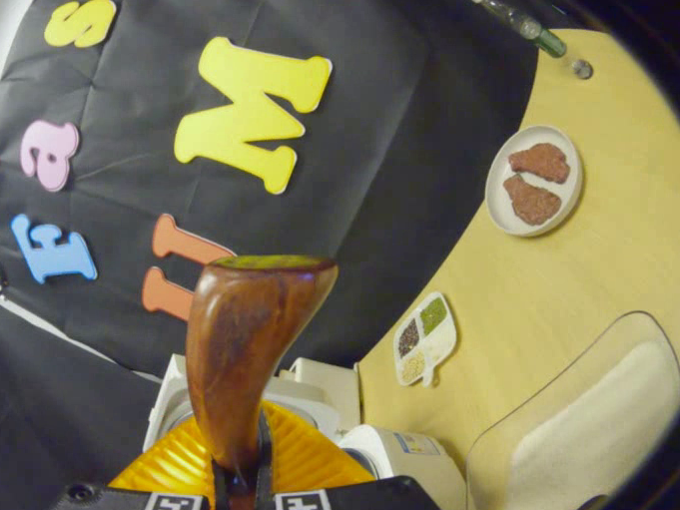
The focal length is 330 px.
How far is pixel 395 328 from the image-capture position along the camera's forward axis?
29.75 inches

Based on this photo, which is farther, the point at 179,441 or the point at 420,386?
the point at 420,386

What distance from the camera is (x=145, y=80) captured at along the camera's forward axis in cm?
52.5

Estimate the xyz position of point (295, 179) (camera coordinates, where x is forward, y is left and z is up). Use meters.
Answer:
(0.654, 0.087, 0.181)

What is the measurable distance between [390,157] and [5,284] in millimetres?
1287

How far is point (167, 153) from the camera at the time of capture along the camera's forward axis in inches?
23.89

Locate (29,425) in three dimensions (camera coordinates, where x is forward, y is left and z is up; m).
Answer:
(0.426, 0.793, -0.544)

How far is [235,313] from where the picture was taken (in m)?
0.069

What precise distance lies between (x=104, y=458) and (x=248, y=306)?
0.923 meters

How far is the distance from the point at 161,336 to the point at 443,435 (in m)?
0.763

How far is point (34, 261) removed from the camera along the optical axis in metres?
0.636

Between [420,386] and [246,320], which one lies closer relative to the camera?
[246,320]

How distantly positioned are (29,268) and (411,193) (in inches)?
43.91

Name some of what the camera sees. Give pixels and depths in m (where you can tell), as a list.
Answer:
- spoon [247, 339]: 0.070 m
- cooker [407, 464]

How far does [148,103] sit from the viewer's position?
1.810 feet

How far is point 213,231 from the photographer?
0.685 m

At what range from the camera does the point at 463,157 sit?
63.5cm
